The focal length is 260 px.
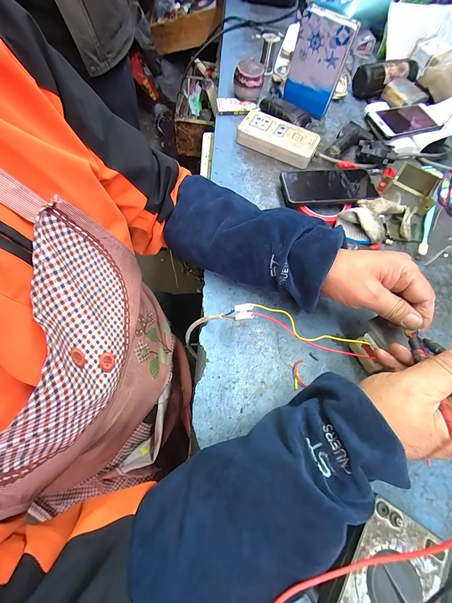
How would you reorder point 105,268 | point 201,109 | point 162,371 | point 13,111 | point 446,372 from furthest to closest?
point 201,109, point 162,371, point 105,268, point 446,372, point 13,111

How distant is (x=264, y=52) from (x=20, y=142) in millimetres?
651

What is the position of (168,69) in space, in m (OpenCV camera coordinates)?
(-0.340, -1.385, 1.536)

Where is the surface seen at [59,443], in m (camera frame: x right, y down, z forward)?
(-0.135, 0.116, 0.210)

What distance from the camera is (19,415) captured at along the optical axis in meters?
0.15

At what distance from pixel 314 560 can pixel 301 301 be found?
0.22 metres

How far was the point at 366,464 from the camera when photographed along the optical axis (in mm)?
188

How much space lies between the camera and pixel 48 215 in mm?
198

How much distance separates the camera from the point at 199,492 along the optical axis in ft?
0.67

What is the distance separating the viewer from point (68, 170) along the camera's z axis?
0.20 metres

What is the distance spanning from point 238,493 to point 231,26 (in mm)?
1022

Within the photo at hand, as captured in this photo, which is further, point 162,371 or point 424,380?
point 162,371

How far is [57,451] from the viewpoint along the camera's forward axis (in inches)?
8.50

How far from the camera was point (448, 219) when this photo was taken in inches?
18.10

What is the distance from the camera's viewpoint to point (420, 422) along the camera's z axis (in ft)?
0.63

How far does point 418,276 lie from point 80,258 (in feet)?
1.06

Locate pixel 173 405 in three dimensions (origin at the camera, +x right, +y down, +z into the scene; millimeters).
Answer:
(-94, 187, 463)

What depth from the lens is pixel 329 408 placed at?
21.9 cm

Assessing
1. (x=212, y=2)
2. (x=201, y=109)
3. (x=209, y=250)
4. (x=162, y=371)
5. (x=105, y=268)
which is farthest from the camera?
(x=212, y=2)

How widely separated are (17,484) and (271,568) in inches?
7.75

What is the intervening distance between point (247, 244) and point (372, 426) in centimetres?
21.4

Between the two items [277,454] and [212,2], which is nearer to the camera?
[277,454]
